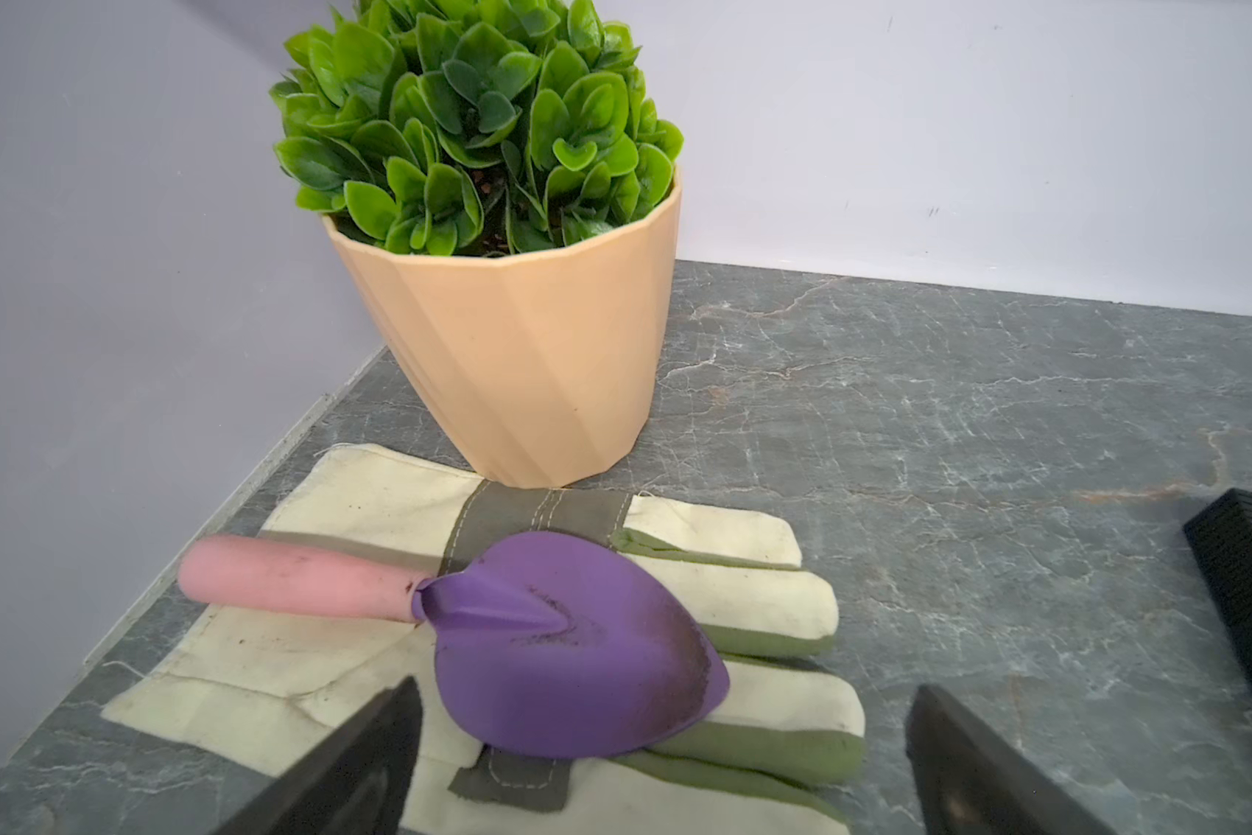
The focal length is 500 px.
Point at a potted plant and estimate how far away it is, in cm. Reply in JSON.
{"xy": [478, 149], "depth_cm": 16.3}
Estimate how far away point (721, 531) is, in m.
0.22
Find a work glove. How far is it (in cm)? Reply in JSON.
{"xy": [699, 808], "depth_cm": 15.3}
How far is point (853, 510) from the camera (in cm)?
24.1
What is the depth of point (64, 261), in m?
0.21
